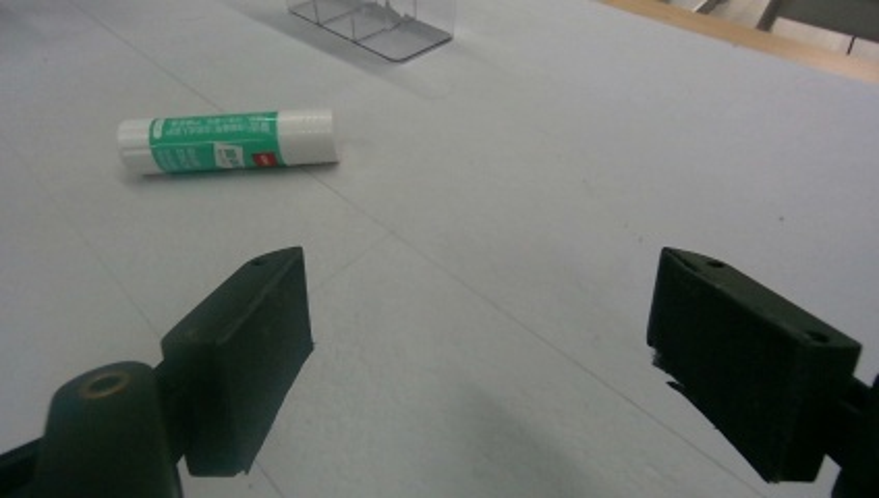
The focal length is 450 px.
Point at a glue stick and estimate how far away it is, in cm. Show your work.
Pixel: (218, 142)
Edge pixels: (119, 148), (333, 135)
Apparent size = sqrt((333 - 119)**2 + (148 - 135)**2) = 214 px
Real size ~ 9.6 cm
Depth = focal length * real size / apparent size = 450 * 9.6 / 214 = 20.2 cm
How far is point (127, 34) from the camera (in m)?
0.318
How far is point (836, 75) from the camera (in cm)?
29.6
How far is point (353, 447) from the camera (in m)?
0.139
